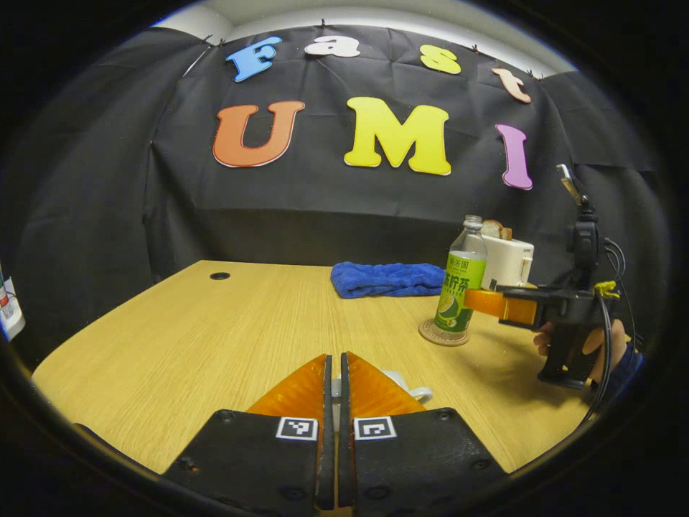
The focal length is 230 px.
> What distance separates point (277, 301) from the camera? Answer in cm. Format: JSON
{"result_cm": 43.1}
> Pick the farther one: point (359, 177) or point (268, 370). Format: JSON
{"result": "point (359, 177)"}
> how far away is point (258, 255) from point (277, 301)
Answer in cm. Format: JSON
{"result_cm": 30.0}
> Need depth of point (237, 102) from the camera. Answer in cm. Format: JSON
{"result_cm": 57.3}
